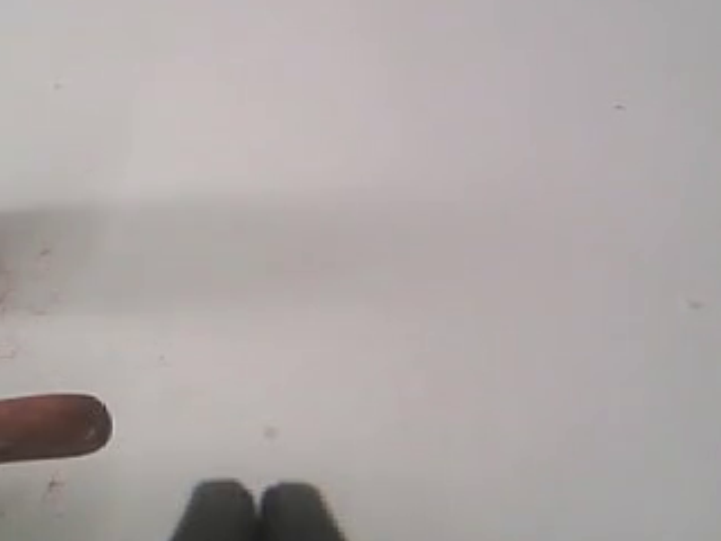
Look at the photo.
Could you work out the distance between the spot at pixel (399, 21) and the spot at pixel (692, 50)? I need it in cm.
Roughly 15.2 centimetres.
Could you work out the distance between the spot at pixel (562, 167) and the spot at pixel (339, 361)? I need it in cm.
Roughly 15.3 centimetres.
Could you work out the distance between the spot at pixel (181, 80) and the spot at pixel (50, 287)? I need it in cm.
Roughly 18.1 centimetres.
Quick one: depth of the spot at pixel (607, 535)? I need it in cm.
It's about 32.9 centimetres away.
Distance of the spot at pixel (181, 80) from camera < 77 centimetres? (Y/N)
Y.
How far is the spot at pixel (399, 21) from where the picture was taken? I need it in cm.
Somewhere near 61.7 centimetres.
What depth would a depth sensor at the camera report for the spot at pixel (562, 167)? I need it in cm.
I'd estimate 48.8 centimetres.
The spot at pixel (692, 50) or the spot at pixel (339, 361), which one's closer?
Going with the spot at pixel (339, 361).
